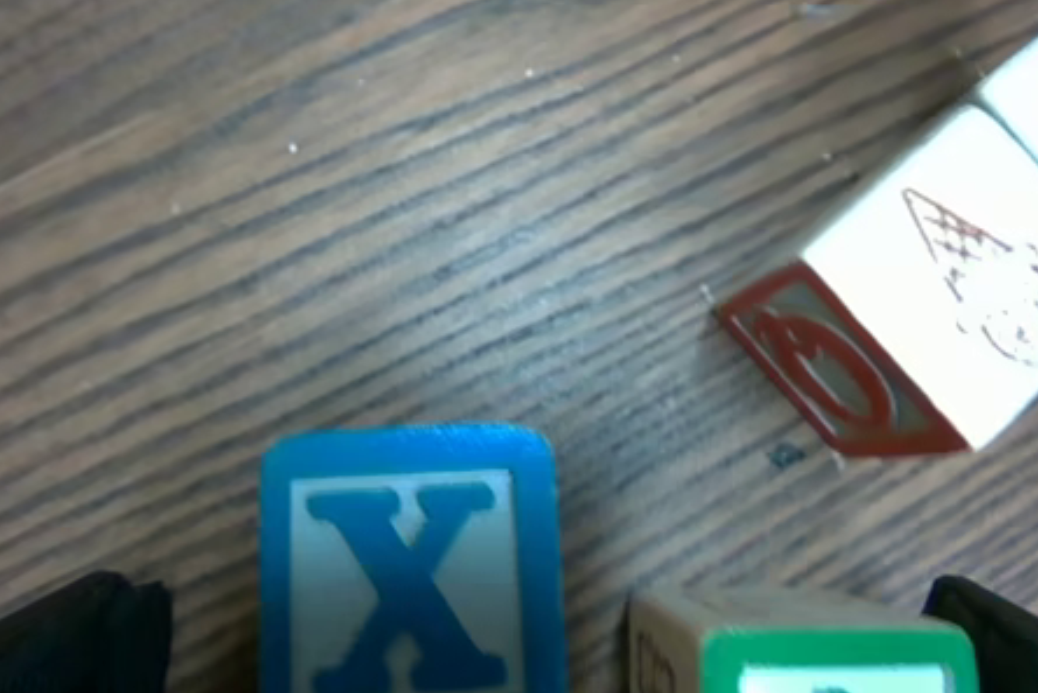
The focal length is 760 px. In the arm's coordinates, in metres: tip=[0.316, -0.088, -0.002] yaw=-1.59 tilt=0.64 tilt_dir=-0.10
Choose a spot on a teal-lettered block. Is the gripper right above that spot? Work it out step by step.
Teal-lettered block: at (411, 614)
Spot straight below the gripper: (504, 620)
Error right in the picture ≈ -0.011 m
Error up in the picture ≈ 0.004 m
Picture right, in the arm's axes = (cos(yaw), sin(yaw)) = (cos(-1.59), sin(-1.59)) = (-0.019, -1.000)
Picture up, in the arm's axes = (-sin(yaw), cos(yaw)) = (1.000, -0.019)
Move = error right × picture right + error up × picture up = -0.011 × (-0.019, -1.000) + 0.004 × (1.000, -0.019) = (0.004, 0.011) m
Goal = tip + move = (0.316, -0.088) + (0.004, 0.011) = (0.320, -0.077) m
Distance to move = √(0.004² + 0.011²) = 0.012 m
Lined up (within 0.02 m)? 0.012 < 0.02, so yes
